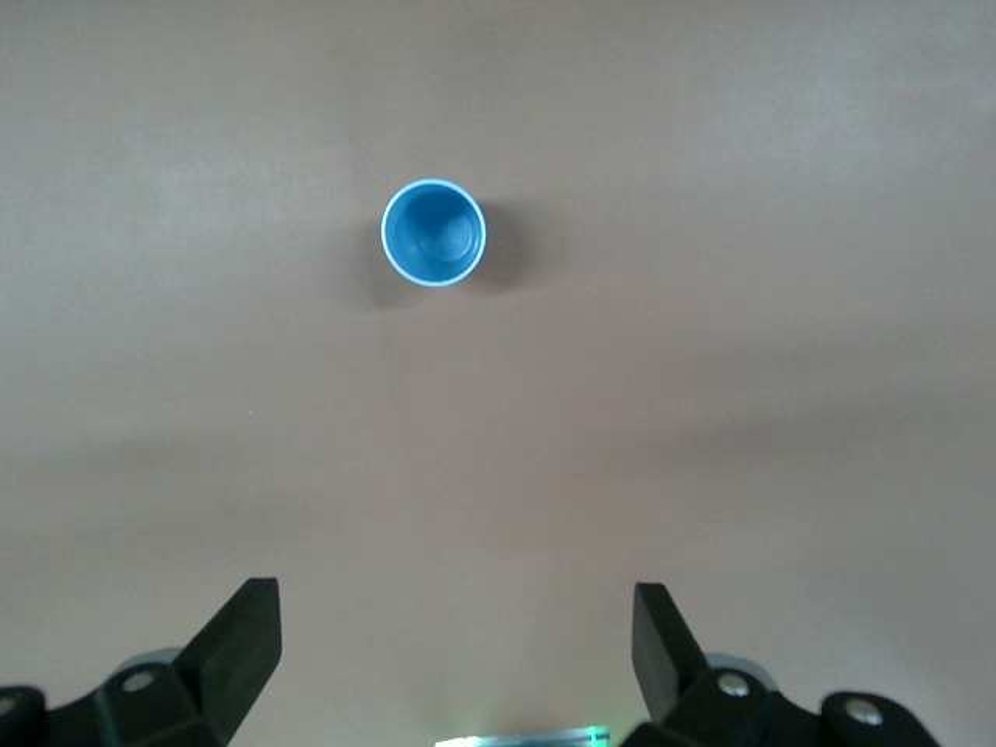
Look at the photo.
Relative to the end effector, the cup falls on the left.
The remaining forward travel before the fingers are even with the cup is 0.406m.
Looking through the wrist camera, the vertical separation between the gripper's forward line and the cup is 0.145m up.
